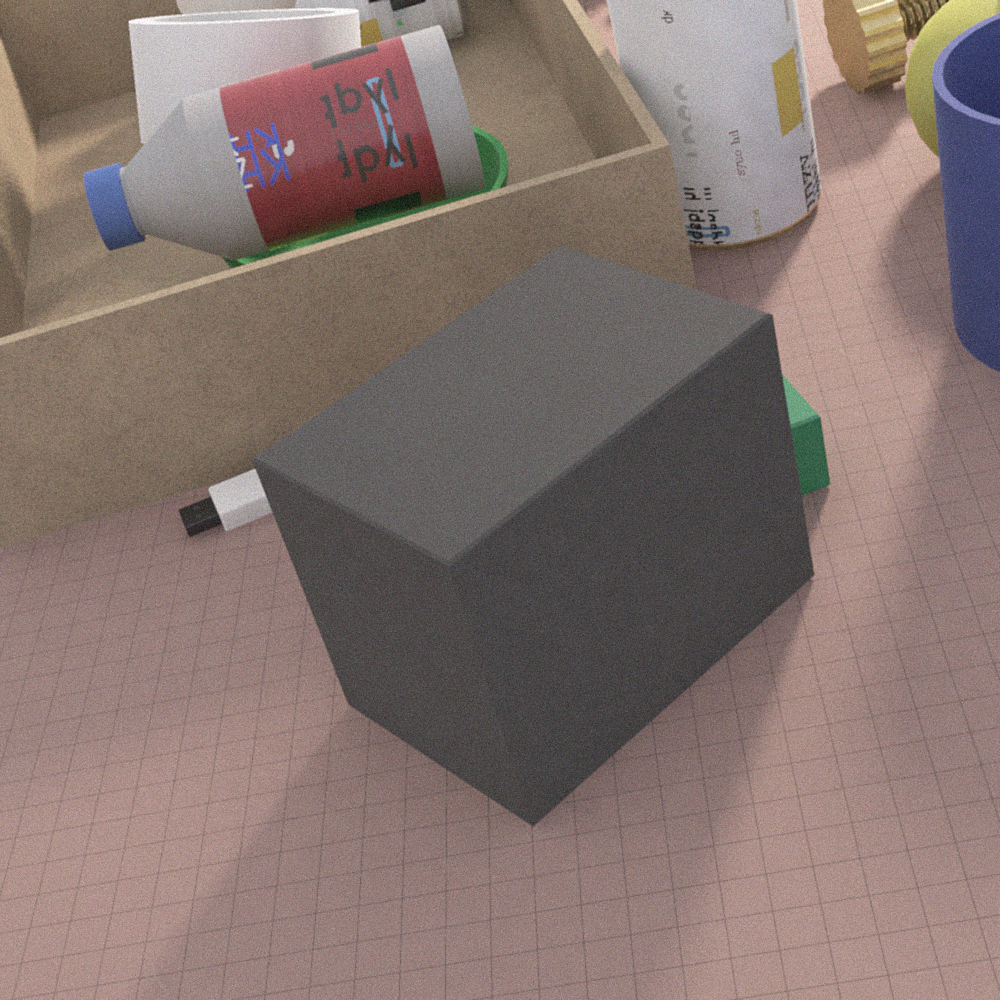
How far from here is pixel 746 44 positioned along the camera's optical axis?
23.79 inches

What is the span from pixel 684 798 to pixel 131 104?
58.1 cm

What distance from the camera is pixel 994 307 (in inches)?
21.43

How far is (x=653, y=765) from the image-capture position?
0.460 m

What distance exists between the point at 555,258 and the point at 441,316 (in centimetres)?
10.1

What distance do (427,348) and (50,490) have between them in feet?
0.623

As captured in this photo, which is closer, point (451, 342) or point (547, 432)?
point (547, 432)

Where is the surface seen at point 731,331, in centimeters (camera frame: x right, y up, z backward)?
(5.9, 4.3, -44.6)

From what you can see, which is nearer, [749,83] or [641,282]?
[641,282]

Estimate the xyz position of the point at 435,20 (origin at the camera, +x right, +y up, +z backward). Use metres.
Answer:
(-0.031, 0.231, -0.842)

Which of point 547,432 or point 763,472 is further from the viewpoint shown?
point 763,472

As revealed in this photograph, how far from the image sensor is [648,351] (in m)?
0.448

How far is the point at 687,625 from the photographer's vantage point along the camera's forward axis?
468 millimetres

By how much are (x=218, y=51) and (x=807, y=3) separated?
0.955 feet

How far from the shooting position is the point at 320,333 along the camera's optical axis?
58.6 centimetres

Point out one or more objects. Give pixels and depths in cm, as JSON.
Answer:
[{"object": "bottle", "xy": [298, 153], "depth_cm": 62.2}, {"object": "plug", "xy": [227, 505], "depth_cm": 58.4}]

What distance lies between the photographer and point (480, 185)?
64.9 centimetres

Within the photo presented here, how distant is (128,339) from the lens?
574 millimetres
